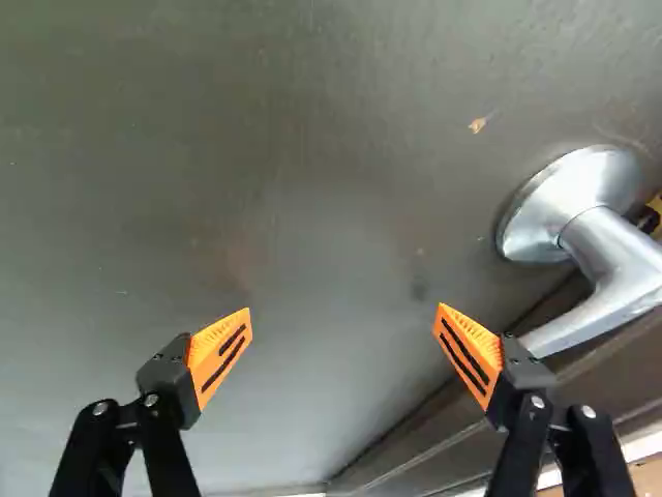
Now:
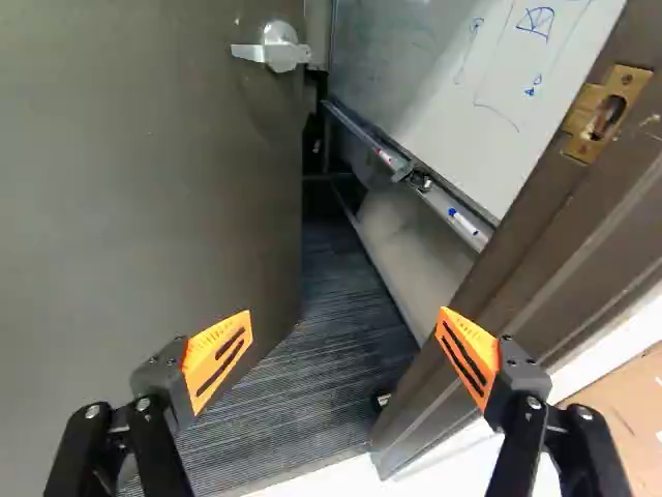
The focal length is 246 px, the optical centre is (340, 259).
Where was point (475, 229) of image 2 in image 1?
hidden
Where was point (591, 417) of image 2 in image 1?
on the gripper
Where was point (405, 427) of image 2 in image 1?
[364, 477]
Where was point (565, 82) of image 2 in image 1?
hidden
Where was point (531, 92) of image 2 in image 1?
hidden
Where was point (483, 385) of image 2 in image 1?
on the gripper
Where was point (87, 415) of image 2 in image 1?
on the gripper
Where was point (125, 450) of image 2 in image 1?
on the gripper
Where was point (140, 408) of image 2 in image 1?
on the gripper
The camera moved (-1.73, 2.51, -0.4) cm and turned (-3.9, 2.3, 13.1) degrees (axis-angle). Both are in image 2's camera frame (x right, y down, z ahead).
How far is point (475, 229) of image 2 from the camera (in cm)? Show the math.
Same point in image 1: hidden, so can't triangulate
Depth by eye ≈ 66.5 cm
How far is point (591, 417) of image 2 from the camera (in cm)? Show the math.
Same point in image 1: it moves with the camera, so can't triangulate
Depth by eye ≈ 9.5 cm
